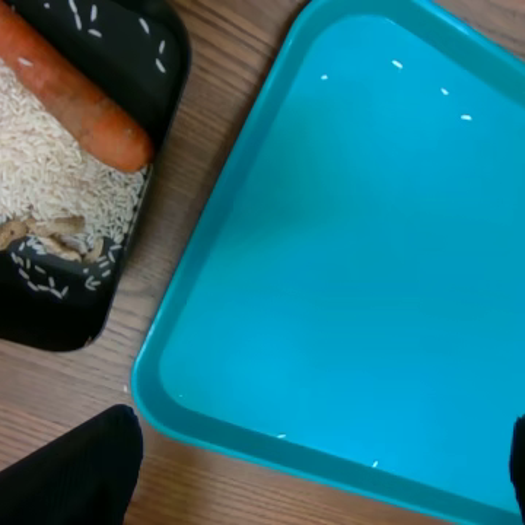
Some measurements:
- fingertips to the teal tray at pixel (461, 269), forward component along the approach axis only?
- About 21.1 cm, forward only.
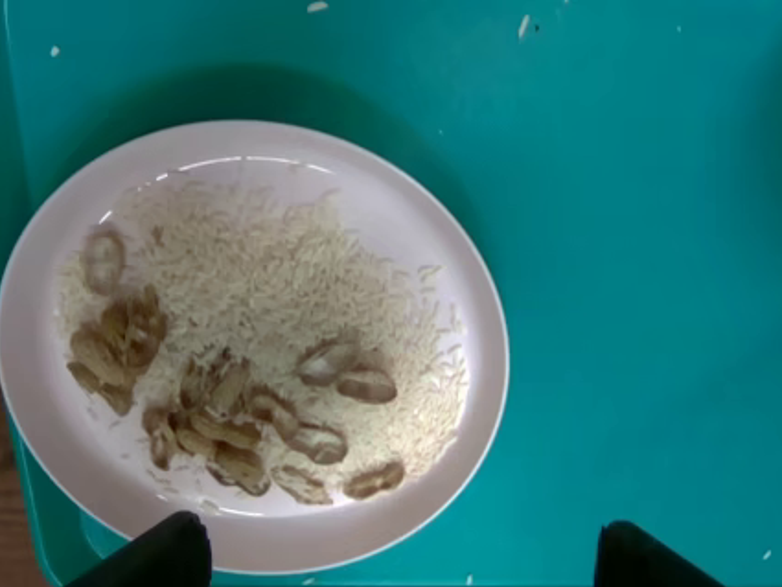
- fingertips to the white plate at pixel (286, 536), forward component along the approach axis only?
- About 12.6 cm, forward only.
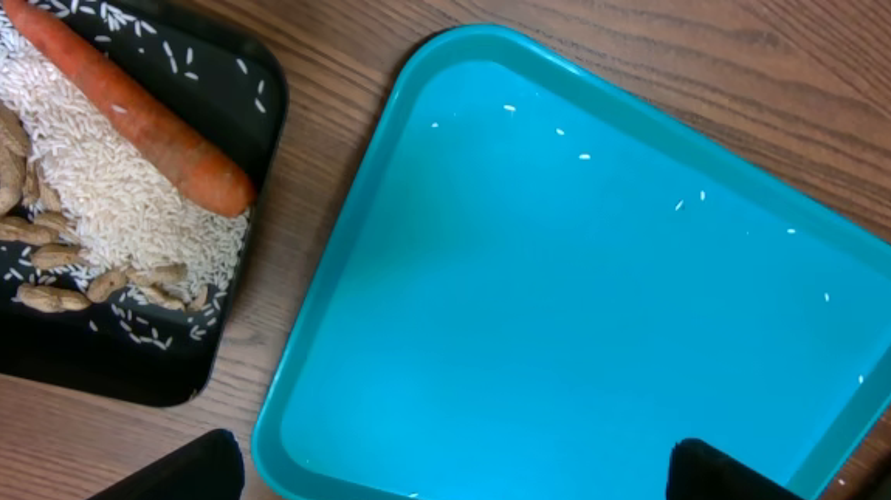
- fingertips to the teal tray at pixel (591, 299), forward component along the approach axis only?
- About 20.9 cm, forward only.
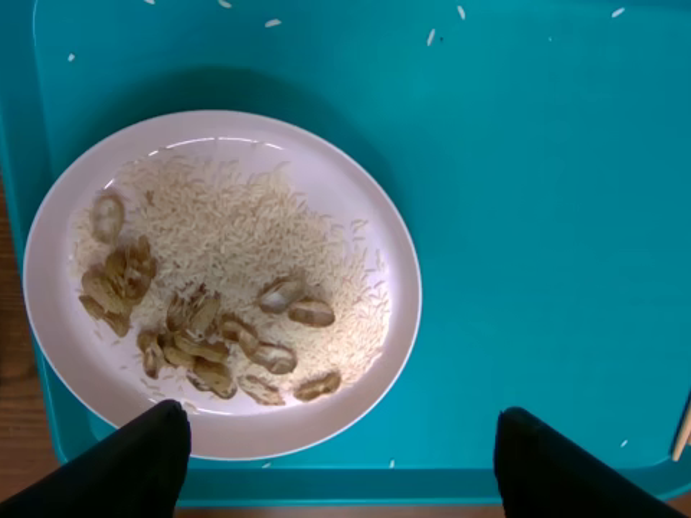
- fingertips to the teal tray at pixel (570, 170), forward component along the approach axis only?
- About 16.0 cm, forward only.
